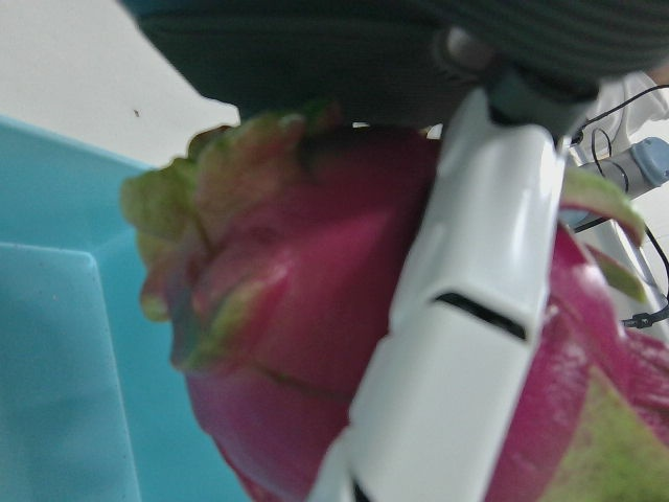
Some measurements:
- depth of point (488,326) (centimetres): 7
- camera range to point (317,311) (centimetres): 8
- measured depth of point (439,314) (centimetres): 7
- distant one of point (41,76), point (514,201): point (41,76)
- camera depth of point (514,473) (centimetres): 7
